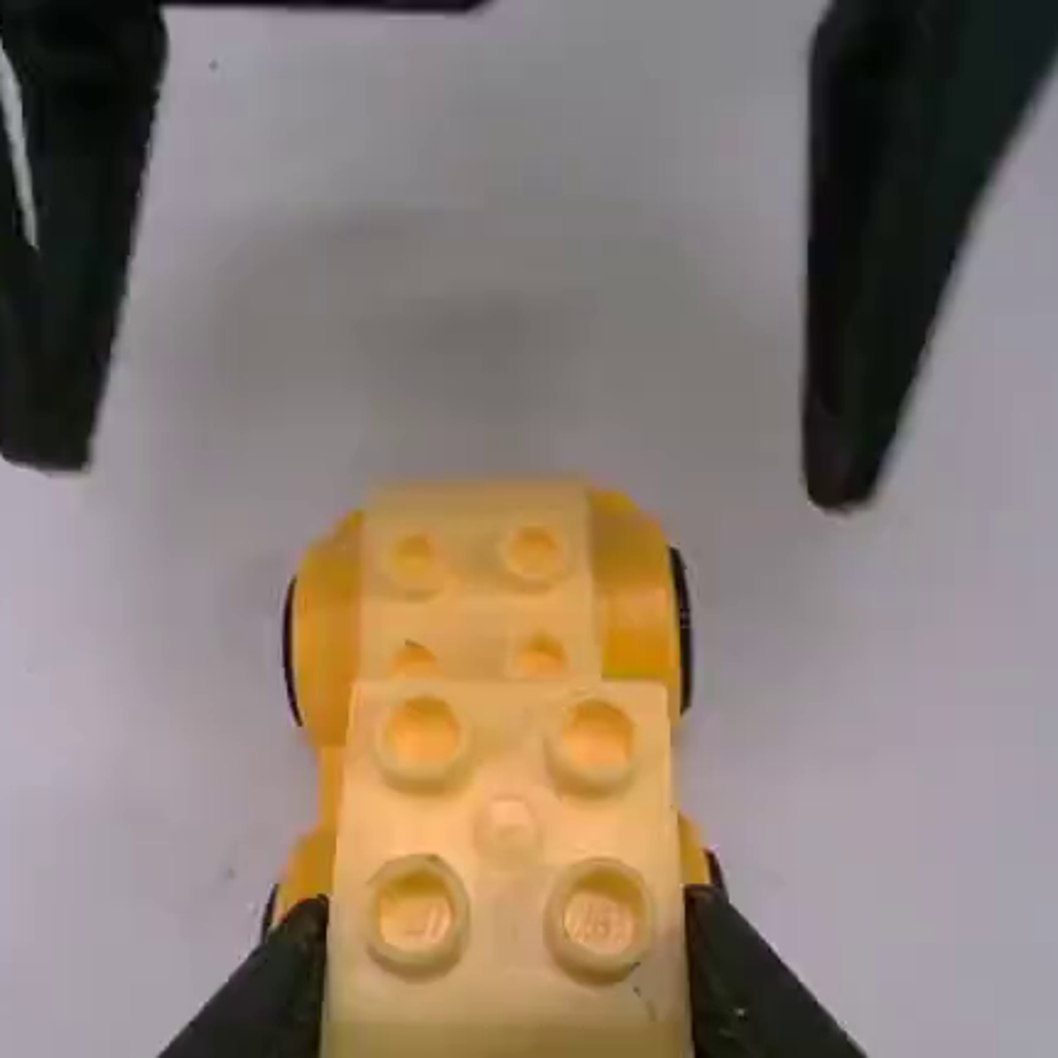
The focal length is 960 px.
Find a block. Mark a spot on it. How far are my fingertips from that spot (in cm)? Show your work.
Where the fingertips would meet: at (509, 946), depth ≈ 9.5 cm
Block: at (509, 1007), depth ≈ 8.3 cm
Ahead = object depth − fingertip depth = 8.3 − 9.5 = -1.2 cm
Right of the fingertips ≈ 0.0 cm
Down from the fingertips ≈ 0.1 cm
Straight-line distance = √(ahead² + right² + down²) = √((-1.2)² + 0.0² + 0.1²) = 1.2 cm
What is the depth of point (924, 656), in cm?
16.3
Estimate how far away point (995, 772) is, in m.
0.154
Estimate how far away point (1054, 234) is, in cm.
20.4
